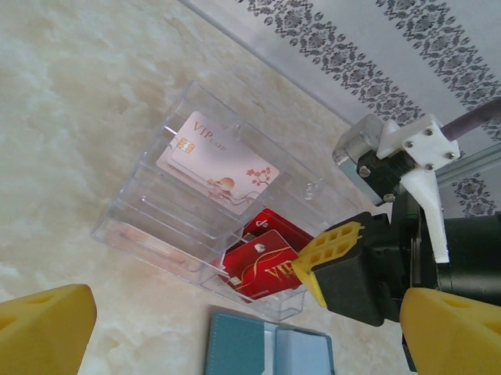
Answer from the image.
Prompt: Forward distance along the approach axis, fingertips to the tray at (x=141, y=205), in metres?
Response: Around 0.166m forward.

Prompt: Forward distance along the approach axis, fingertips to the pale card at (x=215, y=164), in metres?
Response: Around 0.161m forward.

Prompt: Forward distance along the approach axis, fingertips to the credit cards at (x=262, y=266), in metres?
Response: Around 0.122m forward.

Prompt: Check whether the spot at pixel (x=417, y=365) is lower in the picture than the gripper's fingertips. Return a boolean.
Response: True.

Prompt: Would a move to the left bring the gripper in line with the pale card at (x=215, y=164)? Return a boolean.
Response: true

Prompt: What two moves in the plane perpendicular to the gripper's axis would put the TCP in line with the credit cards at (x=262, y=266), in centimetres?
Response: Move the gripper 1.2cm right and 8.8cm down.

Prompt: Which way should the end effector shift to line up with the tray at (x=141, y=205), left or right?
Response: That's left.

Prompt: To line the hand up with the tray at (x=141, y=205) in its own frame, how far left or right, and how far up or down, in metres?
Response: Go 0.093m left and 0.058m down.

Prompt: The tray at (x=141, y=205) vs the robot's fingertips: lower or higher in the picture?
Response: The tray at (x=141, y=205) is higher in the picture.

